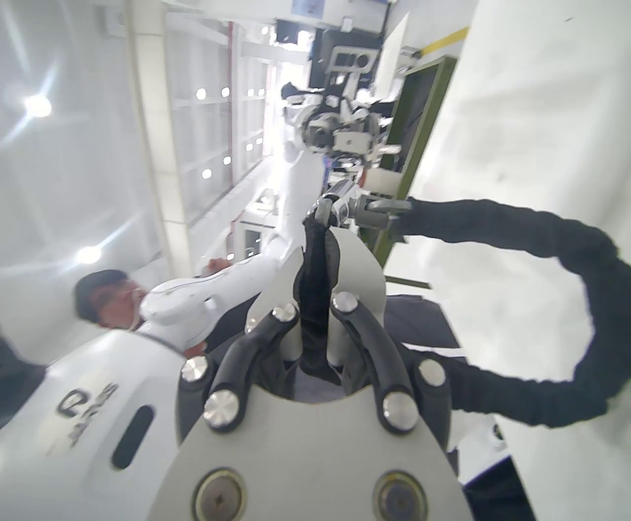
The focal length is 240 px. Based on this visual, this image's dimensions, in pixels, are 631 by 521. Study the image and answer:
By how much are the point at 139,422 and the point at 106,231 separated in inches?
152.50

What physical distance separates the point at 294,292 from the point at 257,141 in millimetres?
6423

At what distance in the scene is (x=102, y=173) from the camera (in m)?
2.848

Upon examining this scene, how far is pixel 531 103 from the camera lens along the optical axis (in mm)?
245

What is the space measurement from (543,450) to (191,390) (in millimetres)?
293

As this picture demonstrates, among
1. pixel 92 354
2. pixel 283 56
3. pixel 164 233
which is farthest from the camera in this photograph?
pixel 283 56

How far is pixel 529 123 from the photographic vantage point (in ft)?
0.803

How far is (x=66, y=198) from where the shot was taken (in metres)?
2.481

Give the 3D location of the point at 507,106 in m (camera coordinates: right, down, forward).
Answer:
(0.242, -0.184, 0.282)

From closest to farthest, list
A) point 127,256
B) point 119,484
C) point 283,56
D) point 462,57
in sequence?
point 119,484, point 462,57, point 127,256, point 283,56

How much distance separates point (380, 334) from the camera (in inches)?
2.96

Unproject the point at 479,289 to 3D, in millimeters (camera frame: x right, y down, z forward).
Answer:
(215, 49, 304)

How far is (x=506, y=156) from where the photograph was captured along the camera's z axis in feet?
0.895

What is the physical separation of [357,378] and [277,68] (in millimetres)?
6589

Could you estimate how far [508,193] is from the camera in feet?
0.855

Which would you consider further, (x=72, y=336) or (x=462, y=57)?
(x=72, y=336)

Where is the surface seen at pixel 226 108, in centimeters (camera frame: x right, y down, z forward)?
(-190.0, -303.6, 487.8)

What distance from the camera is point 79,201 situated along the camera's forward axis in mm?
2634

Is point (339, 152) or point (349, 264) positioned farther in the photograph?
point (339, 152)

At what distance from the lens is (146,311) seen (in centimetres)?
43.9

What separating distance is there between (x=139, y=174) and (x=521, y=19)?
4325 mm

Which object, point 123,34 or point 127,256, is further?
point 127,256

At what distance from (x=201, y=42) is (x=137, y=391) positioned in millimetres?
5417
